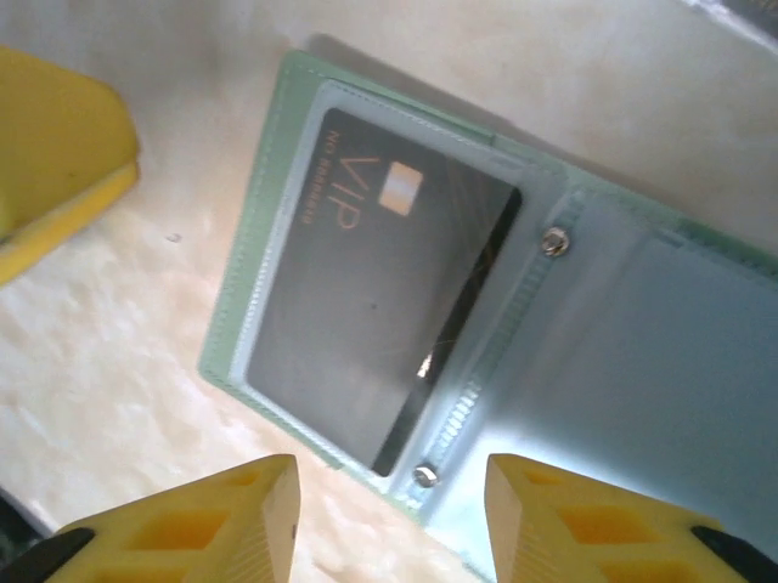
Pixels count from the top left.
The breadth of the credit card near (401, 227) is about 5.3 centimetres.
